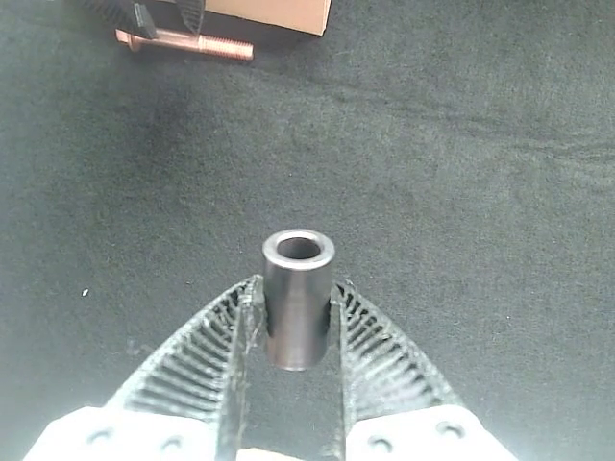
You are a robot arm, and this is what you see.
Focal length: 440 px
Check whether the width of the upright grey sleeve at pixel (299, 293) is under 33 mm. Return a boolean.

True

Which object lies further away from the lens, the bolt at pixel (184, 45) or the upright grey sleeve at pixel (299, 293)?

The bolt

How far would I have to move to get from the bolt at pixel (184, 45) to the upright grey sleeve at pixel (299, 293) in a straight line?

0.20 m

